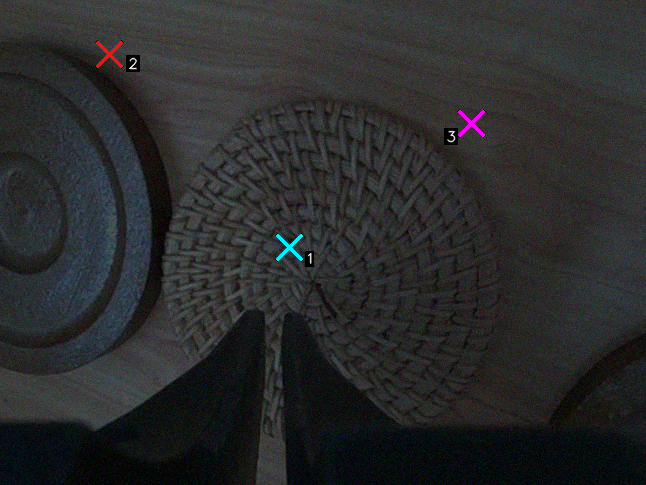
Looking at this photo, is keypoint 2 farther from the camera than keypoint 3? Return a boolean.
true

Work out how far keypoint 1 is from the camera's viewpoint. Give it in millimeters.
163 mm

